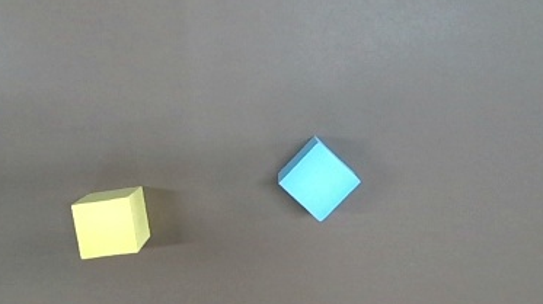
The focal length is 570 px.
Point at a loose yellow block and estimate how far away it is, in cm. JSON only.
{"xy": [111, 224], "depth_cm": 58.7}
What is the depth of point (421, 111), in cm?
62.0
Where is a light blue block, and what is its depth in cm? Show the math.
Pixel: (316, 181)
Opposite edges: (294, 157), (341, 203)
Size in the image = √((341 - 294)² + (203 - 157)²) = 66 px
Real size ≈ 6.7 cm
Distance from the camera = focal length · real size / size in the image = 570 · 6.7 / 66 = 57.9 cm
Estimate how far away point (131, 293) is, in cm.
66.0
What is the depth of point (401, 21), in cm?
61.0
